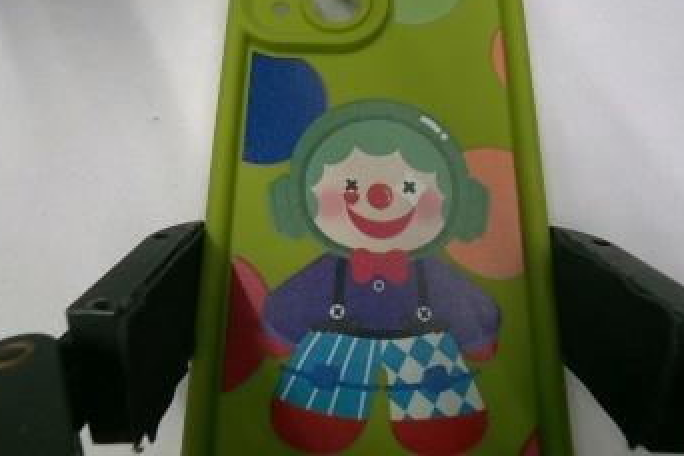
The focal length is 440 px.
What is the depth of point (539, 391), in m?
0.078
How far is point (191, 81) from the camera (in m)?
0.119
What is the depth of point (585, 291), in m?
0.075
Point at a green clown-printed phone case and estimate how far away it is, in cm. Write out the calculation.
Location: (379, 327)
Edges: (209, 216), (545, 216)
Span in the image = 545 - 209 = 336 px
True span ≈ 6.6 cm
Distance from the camera = focal length × true span / span in the image = 440 × 6.6 / 336 = 8.6 cm
